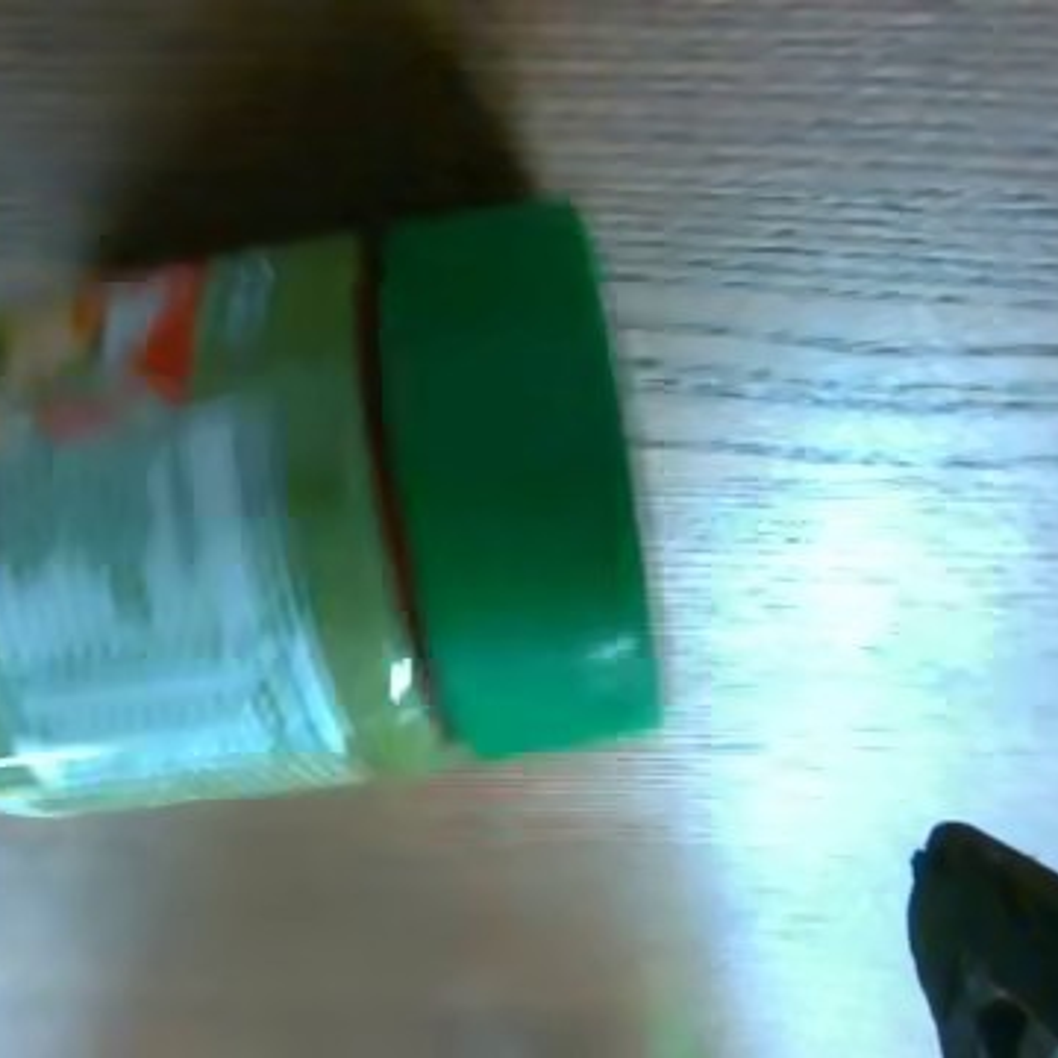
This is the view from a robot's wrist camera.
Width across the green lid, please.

23 millimeters

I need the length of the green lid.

61 millimeters

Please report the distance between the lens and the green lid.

92 millimeters

